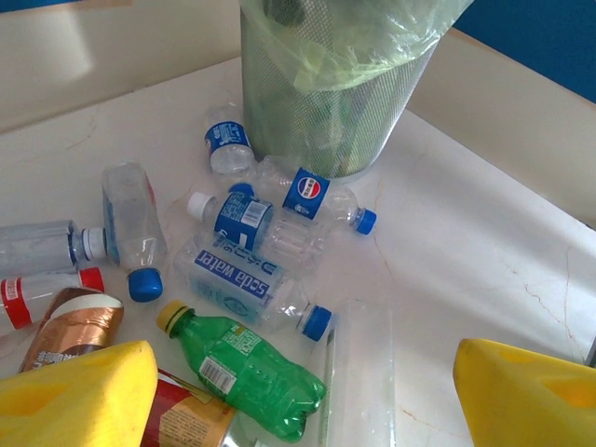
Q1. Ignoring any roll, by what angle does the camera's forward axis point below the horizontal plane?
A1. about 51°

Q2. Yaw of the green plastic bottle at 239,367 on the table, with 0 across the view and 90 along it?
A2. about 31°

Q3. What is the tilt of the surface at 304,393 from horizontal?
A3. about 11°

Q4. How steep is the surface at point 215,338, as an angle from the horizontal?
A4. about 21°

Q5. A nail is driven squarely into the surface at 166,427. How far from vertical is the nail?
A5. about 13°

